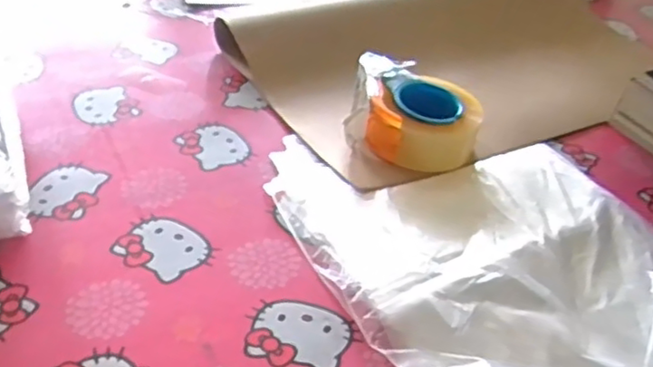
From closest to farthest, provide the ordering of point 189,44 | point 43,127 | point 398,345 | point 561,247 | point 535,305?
1. point 398,345
2. point 535,305
3. point 561,247
4. point 43,127
5. point 189,44

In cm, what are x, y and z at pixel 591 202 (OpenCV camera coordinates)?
(28.3, 2.1, 70.1)

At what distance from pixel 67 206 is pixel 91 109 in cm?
17.3

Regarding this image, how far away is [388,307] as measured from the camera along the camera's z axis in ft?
1.815

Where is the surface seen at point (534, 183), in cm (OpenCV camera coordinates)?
(22.9, 0.0, 71.9)

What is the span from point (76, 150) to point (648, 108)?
2.242 ft

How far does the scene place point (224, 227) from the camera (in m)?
0.629

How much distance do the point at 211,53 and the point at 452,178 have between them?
0.388 m

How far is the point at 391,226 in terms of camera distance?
0.632m

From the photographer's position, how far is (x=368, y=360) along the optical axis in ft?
1.730

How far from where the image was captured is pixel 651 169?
2.554 ft

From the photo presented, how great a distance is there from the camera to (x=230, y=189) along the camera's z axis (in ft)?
2.203

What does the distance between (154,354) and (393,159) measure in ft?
1.090

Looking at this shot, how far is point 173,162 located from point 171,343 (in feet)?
0.783

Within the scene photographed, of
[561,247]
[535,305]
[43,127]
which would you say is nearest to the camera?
[535,305]

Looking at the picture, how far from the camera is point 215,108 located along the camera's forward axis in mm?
786

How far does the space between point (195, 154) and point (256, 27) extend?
9.44 inches

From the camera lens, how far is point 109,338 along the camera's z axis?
0.514m

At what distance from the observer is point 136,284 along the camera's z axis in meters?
0.561

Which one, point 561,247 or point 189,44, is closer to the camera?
point 561,247

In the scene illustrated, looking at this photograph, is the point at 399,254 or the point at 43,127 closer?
the point at 399,254

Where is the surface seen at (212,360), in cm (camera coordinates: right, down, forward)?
(-9.2, 14.3, 50.9)

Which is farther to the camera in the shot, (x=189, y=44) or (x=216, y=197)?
(x=189, y=44)
